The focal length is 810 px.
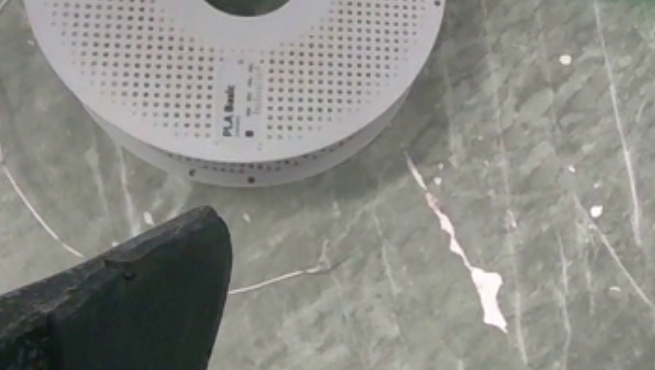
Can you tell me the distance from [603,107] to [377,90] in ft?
0.533

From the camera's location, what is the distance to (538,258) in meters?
0.455

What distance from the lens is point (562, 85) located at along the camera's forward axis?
1.558 ft

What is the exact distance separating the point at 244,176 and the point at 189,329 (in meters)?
0.312

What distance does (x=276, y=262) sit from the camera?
447mm

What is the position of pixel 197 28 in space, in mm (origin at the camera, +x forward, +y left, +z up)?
(398, 59, 74)

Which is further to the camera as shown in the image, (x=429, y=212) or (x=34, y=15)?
(x=429, y=212)

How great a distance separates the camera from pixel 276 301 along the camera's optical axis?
44.3cm

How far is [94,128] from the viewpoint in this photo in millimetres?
454

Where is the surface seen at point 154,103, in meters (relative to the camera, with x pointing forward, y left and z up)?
(0.390, 0.076, 0.038)

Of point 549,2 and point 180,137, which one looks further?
point 549,2

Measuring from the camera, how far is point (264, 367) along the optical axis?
0.437 m

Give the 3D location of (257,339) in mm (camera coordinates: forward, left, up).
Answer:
(439, 33, -79)

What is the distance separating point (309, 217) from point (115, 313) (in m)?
0.339

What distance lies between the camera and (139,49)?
1.293ft

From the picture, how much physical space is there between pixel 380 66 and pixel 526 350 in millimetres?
179

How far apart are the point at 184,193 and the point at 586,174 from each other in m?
0.227

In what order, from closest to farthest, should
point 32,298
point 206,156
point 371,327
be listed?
point 32,298, point 206,156, point 371,327

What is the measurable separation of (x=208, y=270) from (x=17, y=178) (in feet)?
1.081

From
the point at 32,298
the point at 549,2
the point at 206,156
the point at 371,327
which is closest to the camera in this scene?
the point at 32,298

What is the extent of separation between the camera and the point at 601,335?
449 millimetres

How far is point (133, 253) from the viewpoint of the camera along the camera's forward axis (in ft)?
0.410

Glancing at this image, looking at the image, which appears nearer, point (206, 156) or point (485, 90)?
point (206, 156)
